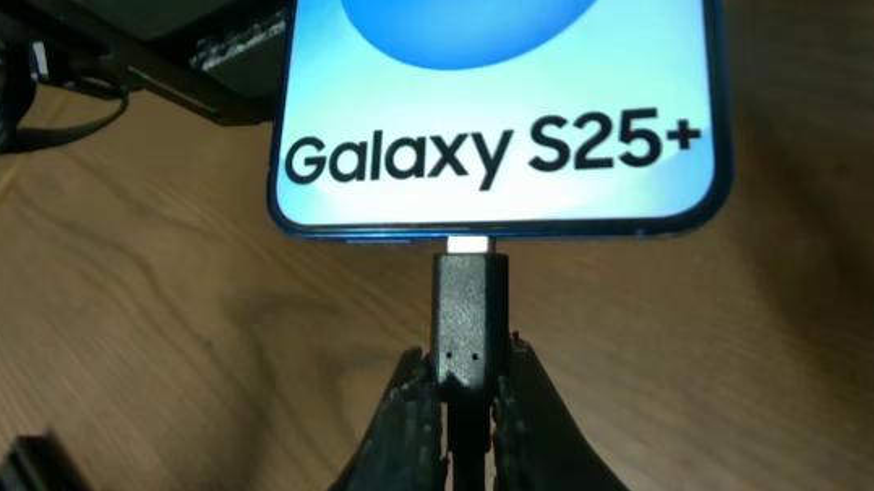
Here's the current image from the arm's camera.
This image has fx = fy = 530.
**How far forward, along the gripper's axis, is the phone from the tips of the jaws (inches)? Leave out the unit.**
0.4

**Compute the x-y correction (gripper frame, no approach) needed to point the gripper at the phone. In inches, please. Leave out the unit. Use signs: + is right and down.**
0.3, -1.9

